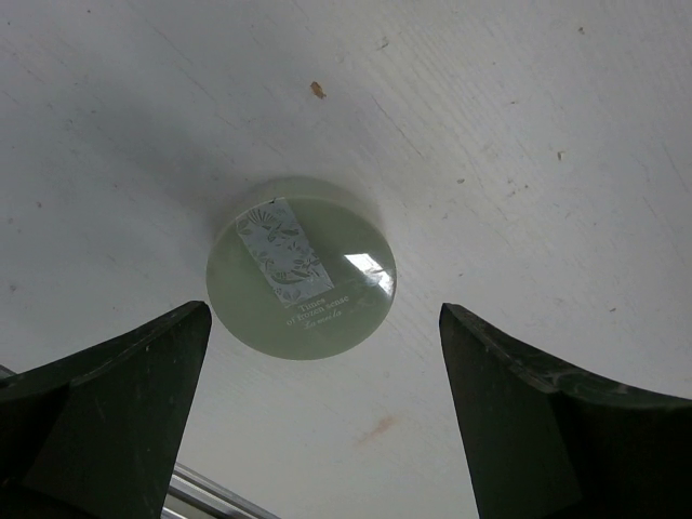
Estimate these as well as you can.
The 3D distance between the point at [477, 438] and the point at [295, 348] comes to 9.4 cm.
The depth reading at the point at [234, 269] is 16.4 cm.
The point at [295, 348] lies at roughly 18.5 cm from the camera.
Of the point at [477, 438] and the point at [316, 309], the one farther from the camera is the point at [316, 309].
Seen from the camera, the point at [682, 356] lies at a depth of 24.0 cm.
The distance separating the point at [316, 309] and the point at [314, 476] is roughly 14.8 cm.
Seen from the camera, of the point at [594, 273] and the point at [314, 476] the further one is the point at [314, 476].
